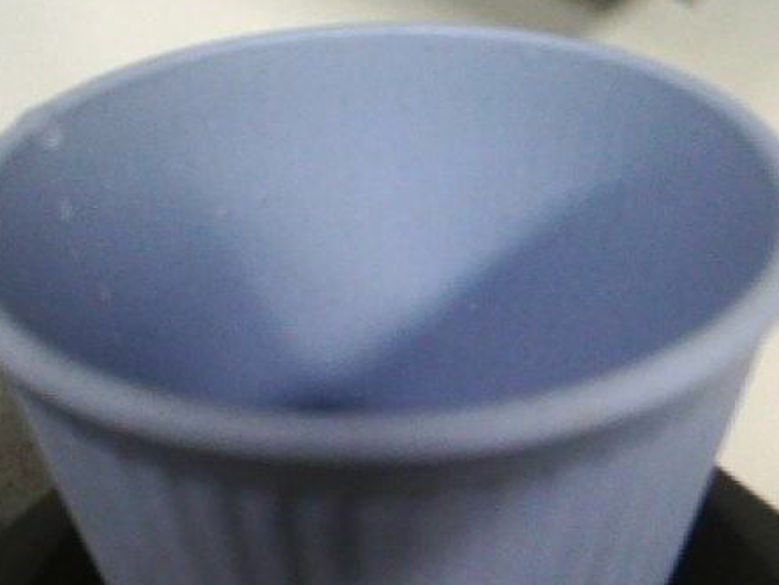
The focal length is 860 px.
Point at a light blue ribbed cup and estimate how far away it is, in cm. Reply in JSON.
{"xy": [372, 319], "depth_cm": 13.5}
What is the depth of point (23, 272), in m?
0.088
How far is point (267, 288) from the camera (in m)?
0.128
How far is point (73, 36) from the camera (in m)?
0.381
